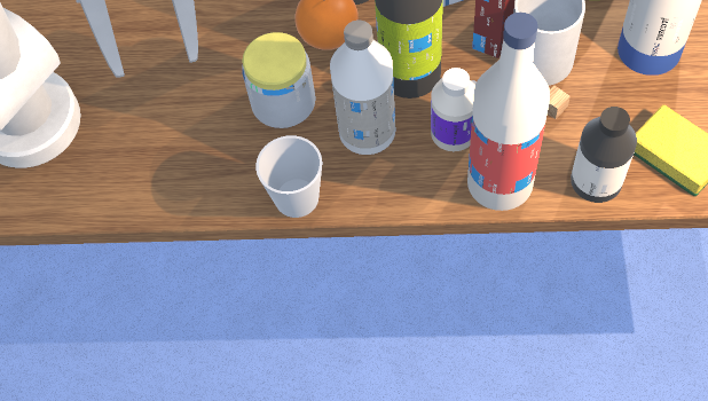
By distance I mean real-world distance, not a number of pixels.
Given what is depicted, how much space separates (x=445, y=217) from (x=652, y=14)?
1.067 feet

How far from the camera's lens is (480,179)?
3.835ft

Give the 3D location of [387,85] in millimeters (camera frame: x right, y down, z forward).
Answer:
(37, -126, 1151)

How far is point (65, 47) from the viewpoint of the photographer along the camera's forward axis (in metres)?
1.358

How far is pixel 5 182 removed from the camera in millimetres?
1269

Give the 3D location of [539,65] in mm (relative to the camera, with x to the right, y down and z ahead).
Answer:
(219, -160, 1250)

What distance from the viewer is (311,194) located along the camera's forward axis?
1.174 metres

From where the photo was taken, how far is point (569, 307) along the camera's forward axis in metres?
1.852

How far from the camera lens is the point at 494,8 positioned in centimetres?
122.8

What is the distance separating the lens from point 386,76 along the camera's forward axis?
1.138 meters

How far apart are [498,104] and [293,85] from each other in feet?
0.911

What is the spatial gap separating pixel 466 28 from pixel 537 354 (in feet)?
2.312

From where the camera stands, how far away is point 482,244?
1.917m

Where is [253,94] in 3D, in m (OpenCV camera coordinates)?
(-0.118, -0.124, 1.226)

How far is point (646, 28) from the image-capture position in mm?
1212
